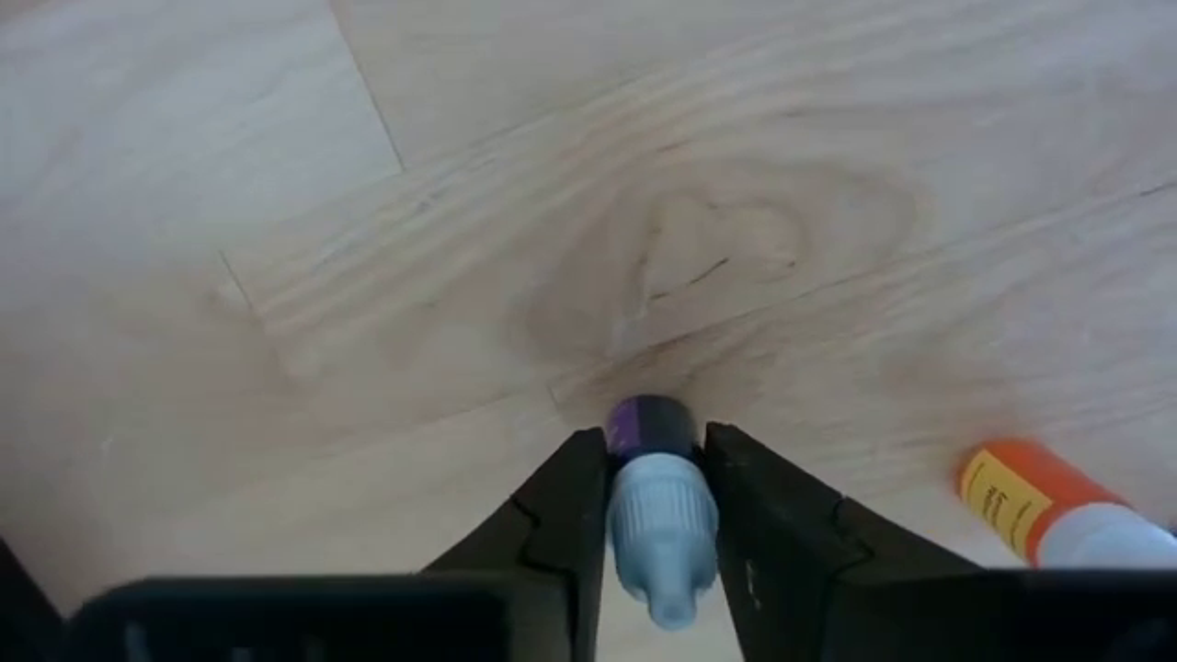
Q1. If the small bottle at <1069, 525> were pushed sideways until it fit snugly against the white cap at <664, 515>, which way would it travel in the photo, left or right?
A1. Left

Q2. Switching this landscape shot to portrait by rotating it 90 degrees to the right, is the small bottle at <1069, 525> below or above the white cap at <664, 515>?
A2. Below

